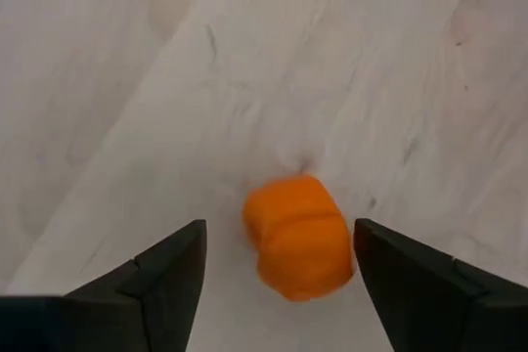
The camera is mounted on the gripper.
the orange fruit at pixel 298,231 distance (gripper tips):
1.8 centimeters
